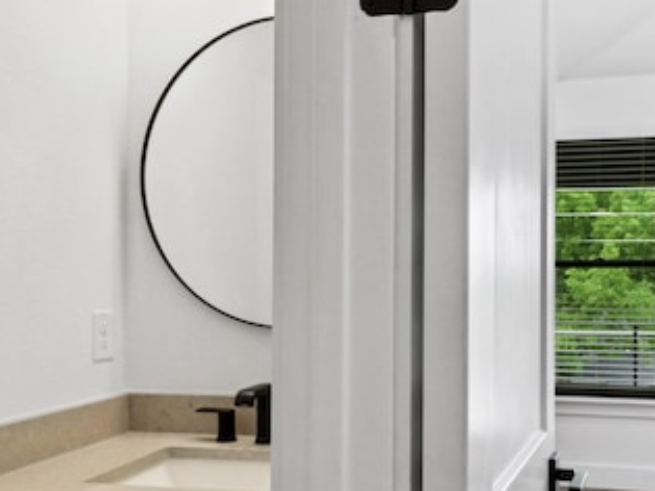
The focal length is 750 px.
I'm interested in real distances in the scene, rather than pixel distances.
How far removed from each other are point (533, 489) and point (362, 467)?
1.52ft

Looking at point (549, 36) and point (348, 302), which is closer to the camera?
point (348, 302)

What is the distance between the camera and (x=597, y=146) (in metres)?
4.44

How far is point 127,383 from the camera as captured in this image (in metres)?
2.09

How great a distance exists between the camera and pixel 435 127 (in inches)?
25.5

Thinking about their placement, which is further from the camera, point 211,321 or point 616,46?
point 616,46

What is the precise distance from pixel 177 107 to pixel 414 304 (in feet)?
5.08

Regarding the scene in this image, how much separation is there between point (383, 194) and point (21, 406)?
1.34 metres

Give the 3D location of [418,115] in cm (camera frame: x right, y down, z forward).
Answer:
(8, -11, 66)

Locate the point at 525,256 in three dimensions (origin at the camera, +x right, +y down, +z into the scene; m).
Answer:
(0.26, 0.01, 0.95)

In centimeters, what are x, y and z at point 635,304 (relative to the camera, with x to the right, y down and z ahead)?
(186, 35, 430)

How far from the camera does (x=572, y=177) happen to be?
449cm

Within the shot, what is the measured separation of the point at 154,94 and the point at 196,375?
0.75m

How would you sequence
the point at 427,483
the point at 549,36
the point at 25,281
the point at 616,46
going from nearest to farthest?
the point at 427,483 < the point at 549,36 < the point at 25,281 < the point at 616,46

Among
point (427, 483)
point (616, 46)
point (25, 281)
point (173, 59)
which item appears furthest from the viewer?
point (616, 46)

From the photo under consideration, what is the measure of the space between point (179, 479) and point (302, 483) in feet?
4.09

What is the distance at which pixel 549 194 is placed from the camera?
118cm

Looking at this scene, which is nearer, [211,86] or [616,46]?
[211,86]

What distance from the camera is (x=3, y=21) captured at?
1722mm

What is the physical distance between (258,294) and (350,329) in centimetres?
134

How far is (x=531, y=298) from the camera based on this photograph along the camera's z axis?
3.28ft

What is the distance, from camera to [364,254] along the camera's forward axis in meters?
0.65

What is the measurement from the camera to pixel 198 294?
2021mm
